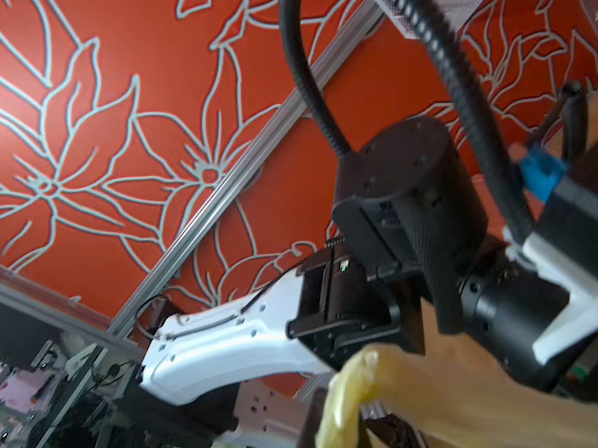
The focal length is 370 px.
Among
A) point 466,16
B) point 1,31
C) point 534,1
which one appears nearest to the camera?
point 466,16

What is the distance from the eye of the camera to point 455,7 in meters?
0.448

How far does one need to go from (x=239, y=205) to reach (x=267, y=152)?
0.117 metres

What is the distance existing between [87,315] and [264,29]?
57.3 centimetres

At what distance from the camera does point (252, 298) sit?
1.044ft

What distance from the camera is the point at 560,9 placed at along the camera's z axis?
62.1 cm

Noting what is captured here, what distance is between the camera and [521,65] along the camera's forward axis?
65.6 centimetres

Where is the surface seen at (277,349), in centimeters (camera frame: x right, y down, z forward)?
(-1.4, 8.4, 27.8)

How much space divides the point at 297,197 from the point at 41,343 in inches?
23.04

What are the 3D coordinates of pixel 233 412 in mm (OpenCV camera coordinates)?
(-63, 177, 396)

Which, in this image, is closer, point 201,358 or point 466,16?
point 201,358

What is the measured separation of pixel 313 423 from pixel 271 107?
588 mm

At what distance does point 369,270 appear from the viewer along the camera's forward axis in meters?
0.220

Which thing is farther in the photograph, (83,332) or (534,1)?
(83,332)

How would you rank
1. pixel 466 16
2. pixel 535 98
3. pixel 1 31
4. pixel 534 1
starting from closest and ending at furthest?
pixel 466 16
pixel 1 31
pixel 534 1
pixel 535 98

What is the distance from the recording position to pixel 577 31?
64.2 cm

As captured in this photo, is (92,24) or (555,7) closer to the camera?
(92,24)

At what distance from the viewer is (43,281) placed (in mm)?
704

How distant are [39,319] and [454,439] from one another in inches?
34.04

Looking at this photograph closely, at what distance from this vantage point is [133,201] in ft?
2.176

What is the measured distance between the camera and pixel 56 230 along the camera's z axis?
66.8 centimetres

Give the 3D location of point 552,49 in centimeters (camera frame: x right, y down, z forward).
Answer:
(49.2, -31.7, 65.1)

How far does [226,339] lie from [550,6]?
0.760 m
